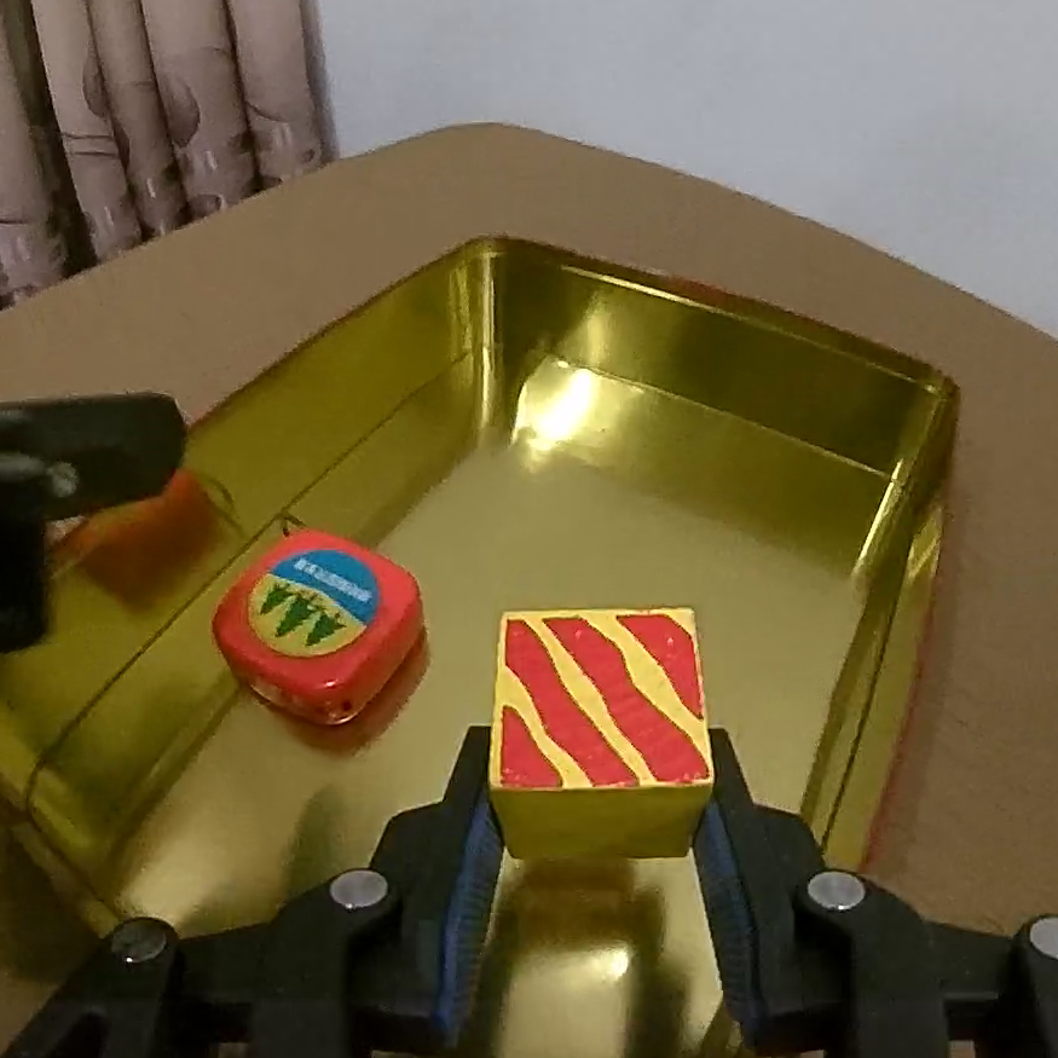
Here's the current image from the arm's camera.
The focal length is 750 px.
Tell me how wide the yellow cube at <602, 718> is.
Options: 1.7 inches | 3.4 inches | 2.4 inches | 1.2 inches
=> 1.2 inches
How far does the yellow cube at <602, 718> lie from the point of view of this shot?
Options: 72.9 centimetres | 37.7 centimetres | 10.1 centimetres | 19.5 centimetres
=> 10.1 centimetres
